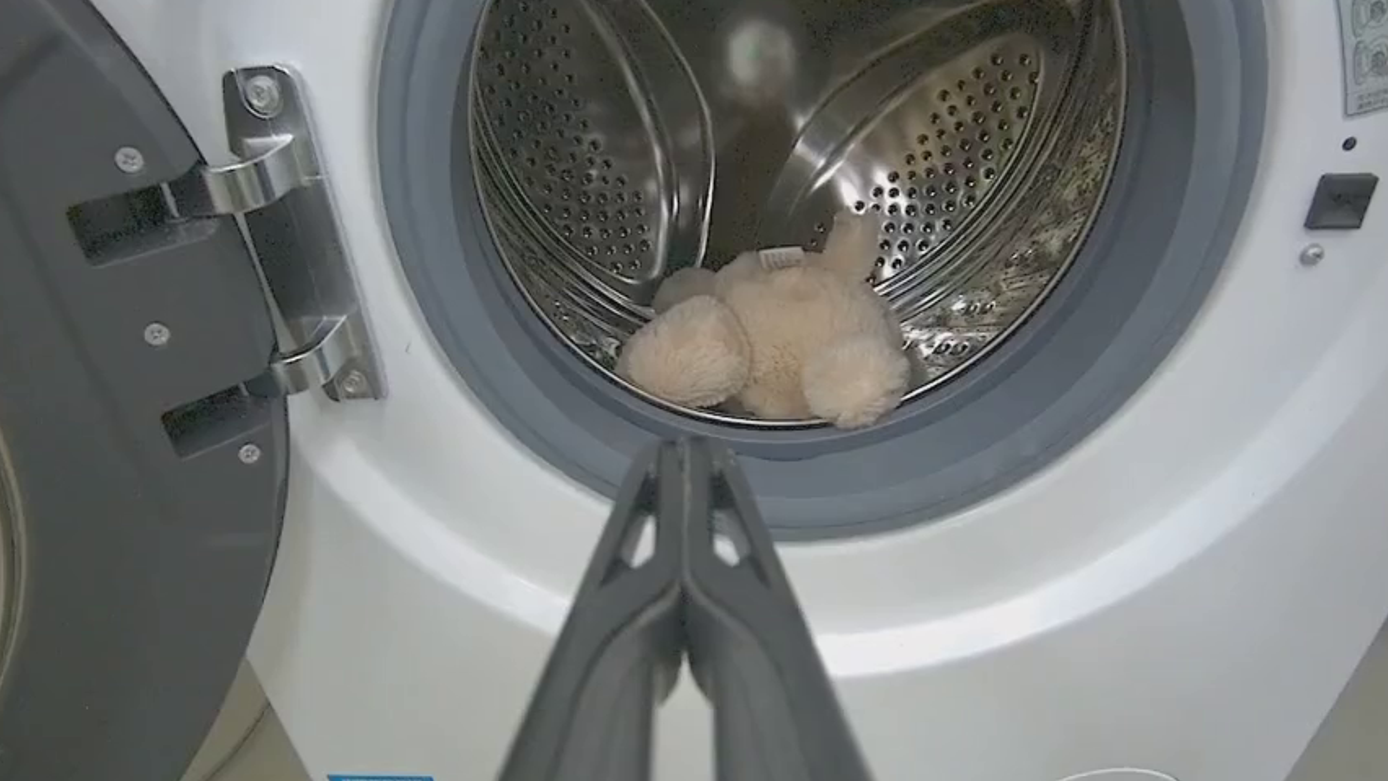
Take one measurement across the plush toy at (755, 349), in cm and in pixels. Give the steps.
Physical span ~ 16.8 cm
Edges: (627, 378), (894, 319)
Span in the image = sqrt((894 - 627)**2 + (378 - 319)**2) = 273 px
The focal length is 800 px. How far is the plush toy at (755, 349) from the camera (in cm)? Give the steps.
Depth = focal length * physical span / span in the image = 800 * 16.8 / 273 = 49.2 cm
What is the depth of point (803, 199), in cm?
70.9
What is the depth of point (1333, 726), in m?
0.646
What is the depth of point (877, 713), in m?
0.452
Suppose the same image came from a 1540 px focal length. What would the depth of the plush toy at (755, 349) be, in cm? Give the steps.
Depth = focal length * physical span / span in the image = 1540 * 16.8 / 273 = 94.8 cm
